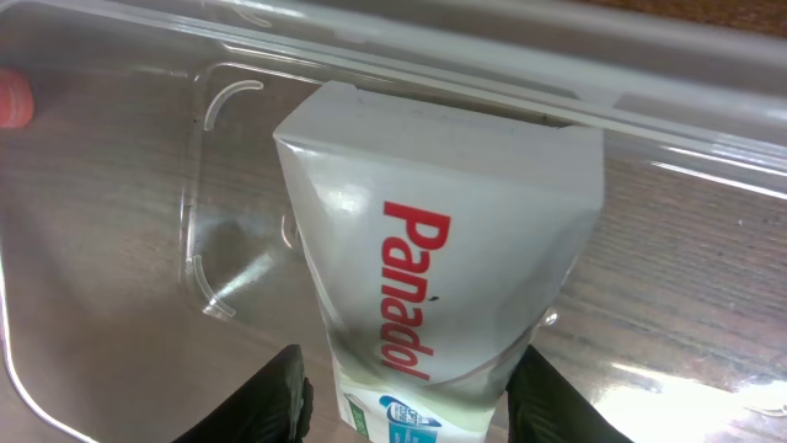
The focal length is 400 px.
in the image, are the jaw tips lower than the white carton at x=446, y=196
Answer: Yes.
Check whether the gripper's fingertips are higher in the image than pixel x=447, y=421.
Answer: Yes.
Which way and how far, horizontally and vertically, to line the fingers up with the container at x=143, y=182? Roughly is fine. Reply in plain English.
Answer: 11 centimeters left and 1 centimeter up, roughly.
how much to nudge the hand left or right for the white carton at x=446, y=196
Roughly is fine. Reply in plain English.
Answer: 1 centimeter right, roughly.
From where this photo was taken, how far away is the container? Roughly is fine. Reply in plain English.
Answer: 18 centimeters or so.
